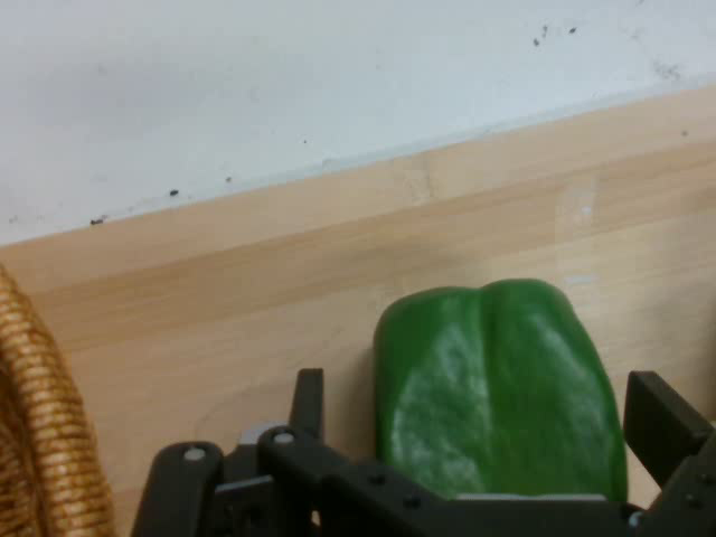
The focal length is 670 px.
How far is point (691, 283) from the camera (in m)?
0.23
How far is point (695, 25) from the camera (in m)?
0.26
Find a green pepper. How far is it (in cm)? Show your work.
Position in the image: (496, 403)
Opposite edges: (376, 395), (611, 389)
Size in the image = sqrt((611 - 376)**2 + (395 - 389)**2) = 235 px
Physical size ~ 5.8 cm
Distance = focal length * physical size / size in the image = 670 * 5.8 / 235 = 16.5 cm
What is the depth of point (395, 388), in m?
0.17
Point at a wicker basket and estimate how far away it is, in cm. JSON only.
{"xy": [53, 483], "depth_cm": 14.5}
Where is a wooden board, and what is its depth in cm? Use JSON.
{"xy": [187, 313], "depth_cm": 23.5}
